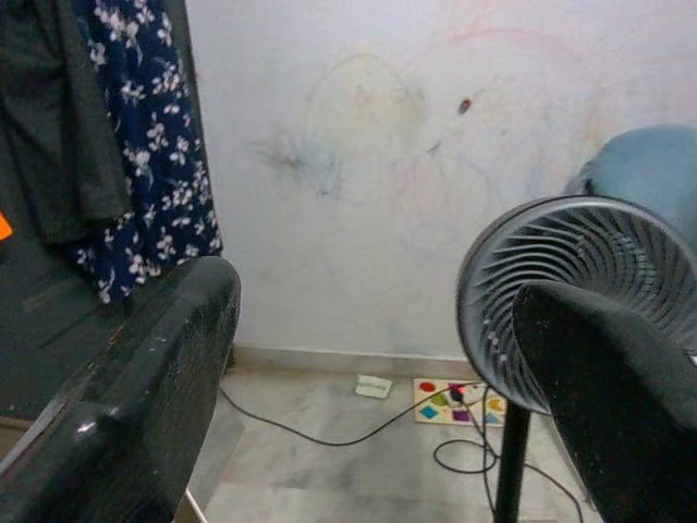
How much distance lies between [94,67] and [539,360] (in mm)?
938

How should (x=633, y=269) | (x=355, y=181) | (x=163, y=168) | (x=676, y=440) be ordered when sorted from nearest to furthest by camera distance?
1. (x=676, y=440)
2. (x=633, y=269)
3. (x=163, y=168)
4. (x=355, y=181)

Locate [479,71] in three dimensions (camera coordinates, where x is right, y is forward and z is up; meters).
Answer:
(0.327, 1.124, 0.482)

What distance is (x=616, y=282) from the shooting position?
19.54 inches

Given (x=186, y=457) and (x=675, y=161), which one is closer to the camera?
(x=186, y=457)

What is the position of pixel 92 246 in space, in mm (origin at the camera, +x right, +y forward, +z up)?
(-474, 805, 25)

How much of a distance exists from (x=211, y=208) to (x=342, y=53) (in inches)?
20.56

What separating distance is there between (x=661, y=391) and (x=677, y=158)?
48.61 inches

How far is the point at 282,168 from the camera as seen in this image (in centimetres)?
126.2

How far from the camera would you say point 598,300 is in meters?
0.082

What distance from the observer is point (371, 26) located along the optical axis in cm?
111.5

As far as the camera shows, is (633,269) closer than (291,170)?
Yes

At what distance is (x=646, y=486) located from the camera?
62mm

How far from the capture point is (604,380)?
2.78 inches

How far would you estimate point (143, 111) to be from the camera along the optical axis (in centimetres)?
89.8

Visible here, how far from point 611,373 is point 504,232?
0.446 metres

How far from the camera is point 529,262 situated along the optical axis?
1.640 ft
